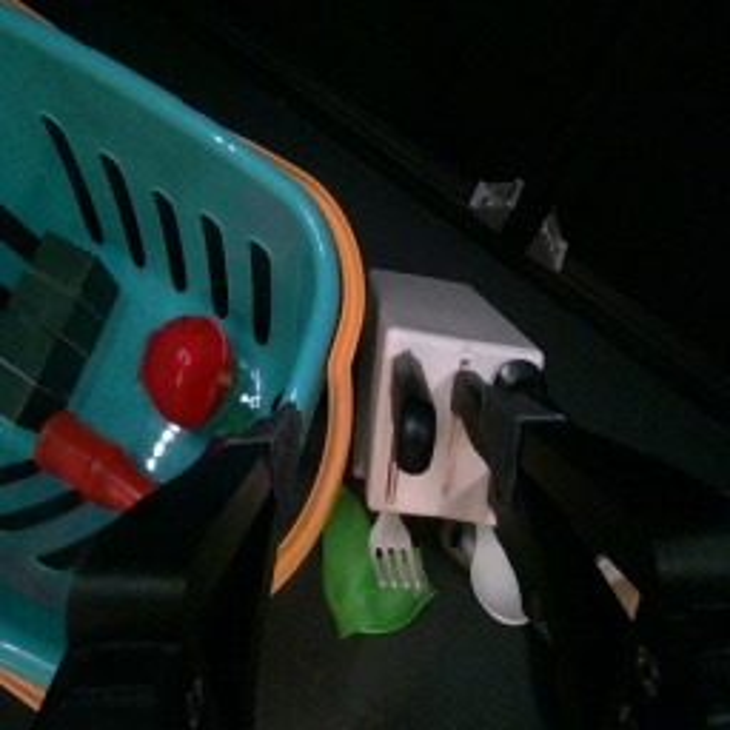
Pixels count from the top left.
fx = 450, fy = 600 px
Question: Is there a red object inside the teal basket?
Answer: Yes, there is a red object inside the teal basket.

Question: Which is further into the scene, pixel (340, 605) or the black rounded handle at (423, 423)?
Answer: pixel (340, 605)

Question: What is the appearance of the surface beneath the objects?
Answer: The objects rest on a dark, nearly black surface.

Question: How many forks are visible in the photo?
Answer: One fork

